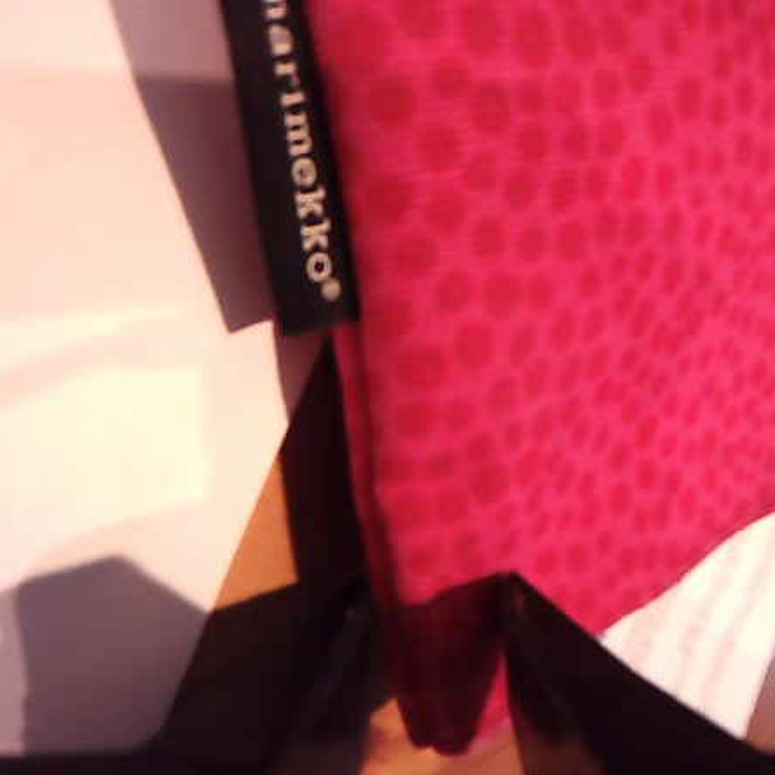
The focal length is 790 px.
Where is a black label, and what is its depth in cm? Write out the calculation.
Location: (295, 175)
Endpoints: (249, 168), (332, 154)
Apparent span = √((332 - 249)² + (168 - 154)²) = 84 px
Actual span ≈ 1.0 cm
Distance from the camera = focal length × actual span / apparent span = 790 × 1.0 / 84 = 9.4 cm
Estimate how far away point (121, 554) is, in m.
0.106
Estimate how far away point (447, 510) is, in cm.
11.3
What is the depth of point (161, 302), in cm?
10.7
